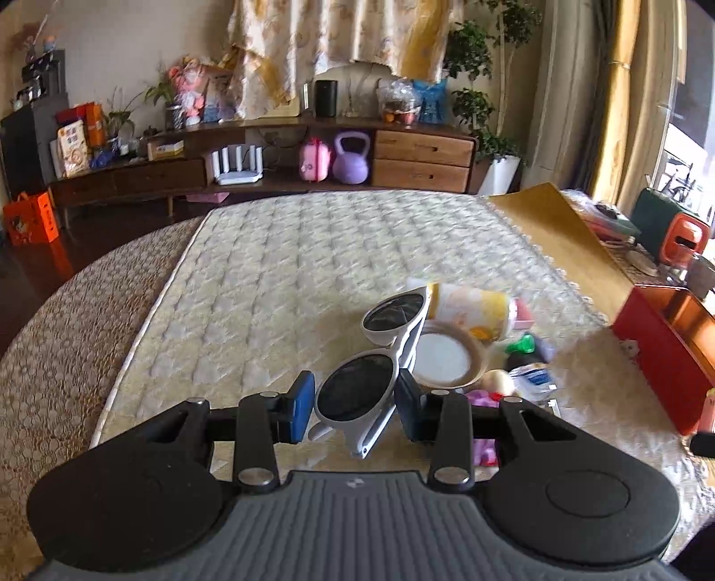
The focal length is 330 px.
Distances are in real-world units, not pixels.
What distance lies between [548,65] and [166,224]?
7.240ft

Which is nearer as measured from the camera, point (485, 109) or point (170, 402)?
point (170, 402)

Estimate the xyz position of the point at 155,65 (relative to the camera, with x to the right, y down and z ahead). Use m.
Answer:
(-1.145, -1.343, 1.320)

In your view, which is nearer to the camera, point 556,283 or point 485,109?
point 556,283

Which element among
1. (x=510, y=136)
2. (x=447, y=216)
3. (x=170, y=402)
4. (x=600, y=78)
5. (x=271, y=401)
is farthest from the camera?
(x=510, y=136)

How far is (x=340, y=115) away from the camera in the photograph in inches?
65.52

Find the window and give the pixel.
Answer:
(684, 148)

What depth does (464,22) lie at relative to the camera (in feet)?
3.99

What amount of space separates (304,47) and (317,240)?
149.2cm

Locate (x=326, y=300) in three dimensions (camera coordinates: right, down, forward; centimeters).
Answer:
(-2.8, 0.3, 34.4)

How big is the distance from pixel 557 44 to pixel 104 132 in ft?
8.76

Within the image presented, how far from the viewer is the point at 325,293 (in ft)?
1.16

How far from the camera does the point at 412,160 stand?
1.53 m

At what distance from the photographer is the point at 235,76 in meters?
1.37

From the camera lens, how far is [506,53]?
1297 millimetres

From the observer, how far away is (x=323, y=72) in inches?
54.88

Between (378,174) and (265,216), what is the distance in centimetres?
120.2

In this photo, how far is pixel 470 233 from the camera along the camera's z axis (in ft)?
1.63
